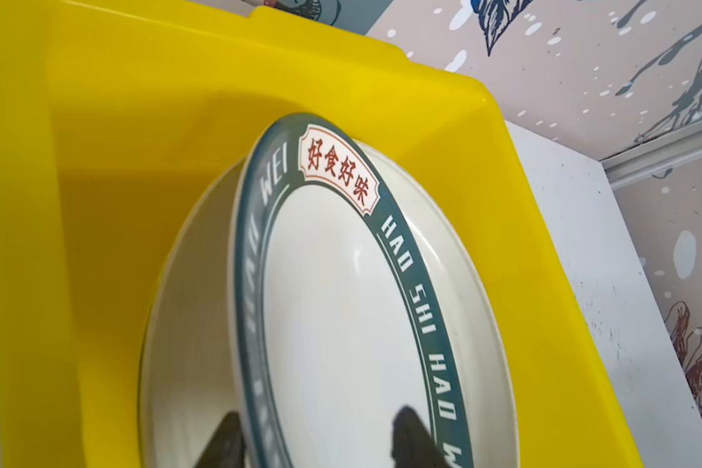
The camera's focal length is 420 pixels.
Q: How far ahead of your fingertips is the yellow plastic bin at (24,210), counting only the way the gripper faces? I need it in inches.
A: 0.7
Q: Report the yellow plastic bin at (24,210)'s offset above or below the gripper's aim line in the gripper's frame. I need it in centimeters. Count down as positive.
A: -4.4
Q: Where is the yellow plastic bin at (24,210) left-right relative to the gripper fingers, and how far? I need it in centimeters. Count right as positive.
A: -6.1
